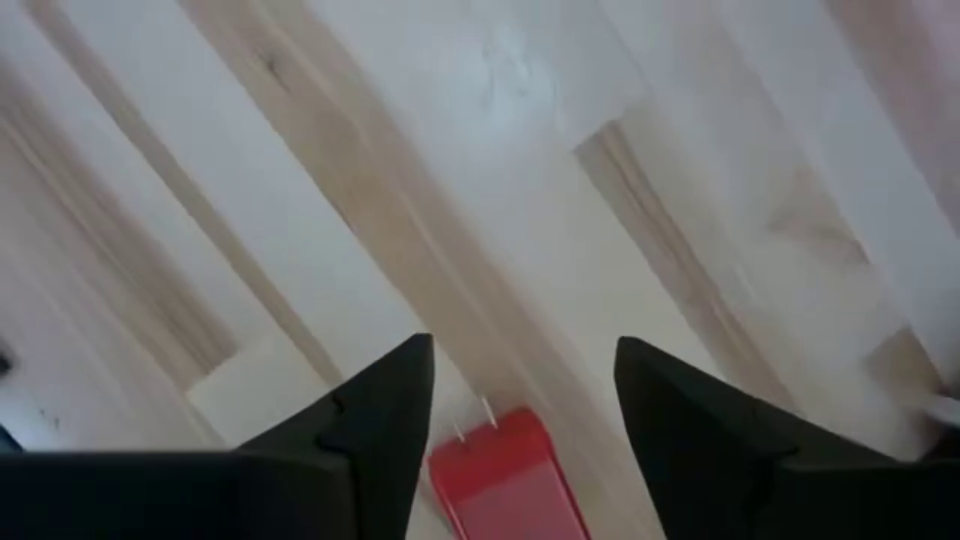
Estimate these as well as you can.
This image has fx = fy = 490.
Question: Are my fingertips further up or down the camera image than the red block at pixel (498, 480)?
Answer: up

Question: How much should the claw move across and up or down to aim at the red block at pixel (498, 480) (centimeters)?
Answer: left: 0.4, then down: 7.0

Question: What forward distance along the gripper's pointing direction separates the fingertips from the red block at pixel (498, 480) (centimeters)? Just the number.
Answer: 3.6

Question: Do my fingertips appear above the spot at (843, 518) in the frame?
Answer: yes

